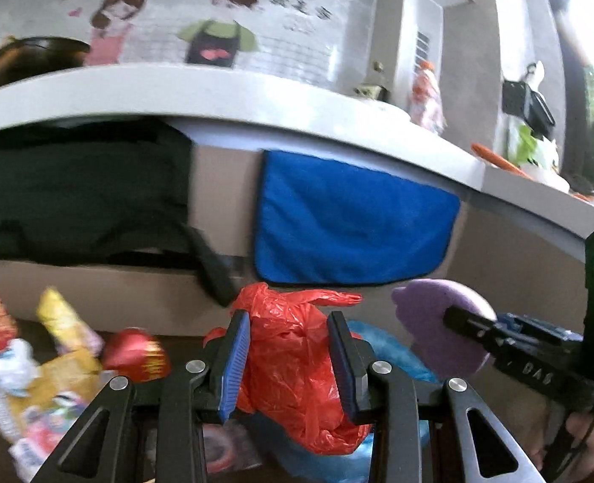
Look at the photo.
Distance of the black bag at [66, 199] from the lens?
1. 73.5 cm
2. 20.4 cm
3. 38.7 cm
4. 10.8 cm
2.
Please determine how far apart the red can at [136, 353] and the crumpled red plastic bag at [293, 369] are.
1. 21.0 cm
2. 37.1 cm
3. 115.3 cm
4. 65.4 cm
1.
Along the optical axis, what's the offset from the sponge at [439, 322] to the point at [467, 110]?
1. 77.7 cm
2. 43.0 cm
2.
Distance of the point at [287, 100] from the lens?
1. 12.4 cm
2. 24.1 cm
2.
